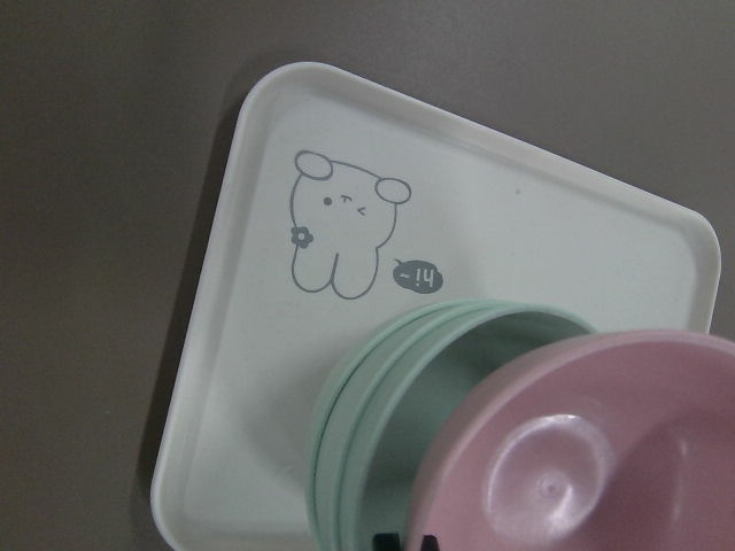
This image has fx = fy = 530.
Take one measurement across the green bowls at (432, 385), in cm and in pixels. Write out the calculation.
Physical span ≈ 10.5 cm
Opposite edges: (310, 518), (509, 303)
Span in the image = √((509 − 310)² + (518 − 303)²) = 293 px
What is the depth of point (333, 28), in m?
0.25
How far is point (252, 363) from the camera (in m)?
0.24
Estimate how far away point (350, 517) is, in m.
0.16
